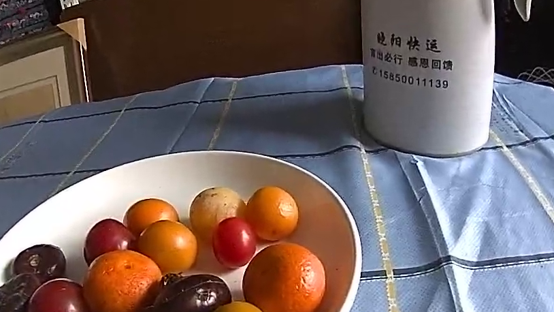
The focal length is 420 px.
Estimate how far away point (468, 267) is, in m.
0.24
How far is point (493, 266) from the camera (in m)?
0.24
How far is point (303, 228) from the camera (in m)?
0.28
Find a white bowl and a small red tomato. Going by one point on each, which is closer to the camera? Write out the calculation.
White bowl: at (177, 178), depth ~ 35.8 cm
Small red tomato: at (233, 236), depth ~ 26.2 cm
Depths: 26.2 < 35.8
Closer to the camera: small red tomato
